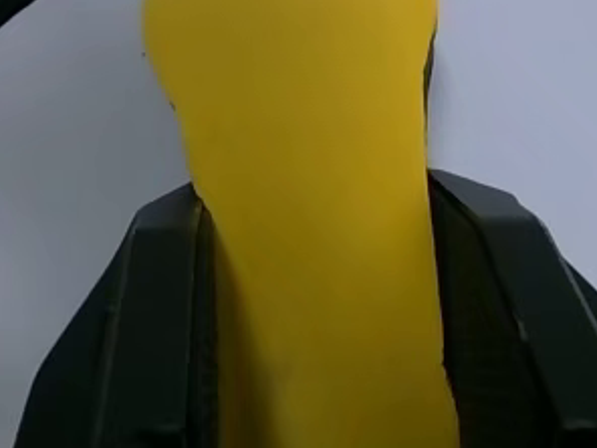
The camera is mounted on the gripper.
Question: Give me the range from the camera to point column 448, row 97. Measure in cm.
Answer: about 11.2 centimetres

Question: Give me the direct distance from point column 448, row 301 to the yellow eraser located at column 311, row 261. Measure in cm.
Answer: about 1.6 centimetres

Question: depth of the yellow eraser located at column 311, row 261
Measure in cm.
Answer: about 9.0 centimetres

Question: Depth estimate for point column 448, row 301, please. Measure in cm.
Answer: about 9.0 centimetres

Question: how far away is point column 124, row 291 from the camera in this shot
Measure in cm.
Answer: about 7.5 centimetres

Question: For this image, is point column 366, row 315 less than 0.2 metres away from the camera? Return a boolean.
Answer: true

